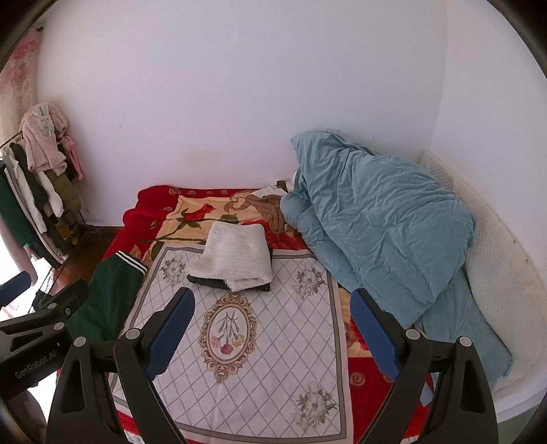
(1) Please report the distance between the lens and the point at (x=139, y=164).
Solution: 1175 millimeters.
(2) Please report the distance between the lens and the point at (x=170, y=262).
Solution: 929 millimeters.
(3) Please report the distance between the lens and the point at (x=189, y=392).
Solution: 510 millimeters.
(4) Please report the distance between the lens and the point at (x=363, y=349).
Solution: 647 millimeters.
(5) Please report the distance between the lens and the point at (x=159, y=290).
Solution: 807 millimeters.
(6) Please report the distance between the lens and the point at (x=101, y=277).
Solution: 732 millimeters.
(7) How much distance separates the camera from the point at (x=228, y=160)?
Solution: 1186 millimeters.
